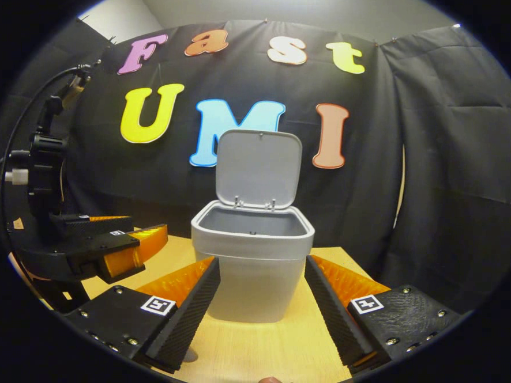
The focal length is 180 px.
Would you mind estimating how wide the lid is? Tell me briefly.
The width of the lid is 195mm.
